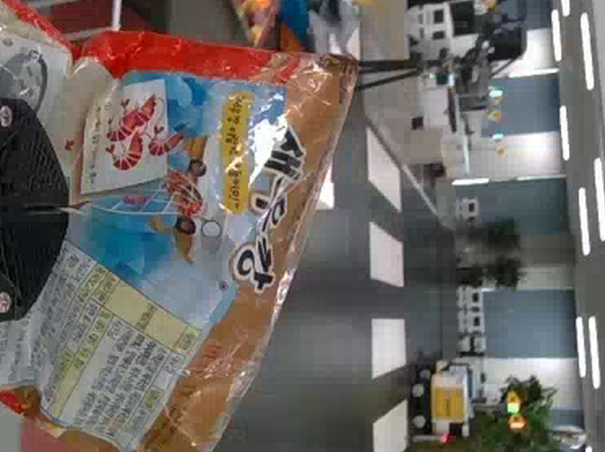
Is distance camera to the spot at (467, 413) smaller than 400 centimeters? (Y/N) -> N
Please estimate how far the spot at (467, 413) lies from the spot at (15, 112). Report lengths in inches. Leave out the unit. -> 288.2
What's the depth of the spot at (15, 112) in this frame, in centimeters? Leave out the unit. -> 14.7
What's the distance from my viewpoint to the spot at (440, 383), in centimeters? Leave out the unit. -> 706.3
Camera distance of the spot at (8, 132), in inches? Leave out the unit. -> 5.7
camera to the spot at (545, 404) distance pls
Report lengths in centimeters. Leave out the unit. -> 703.8
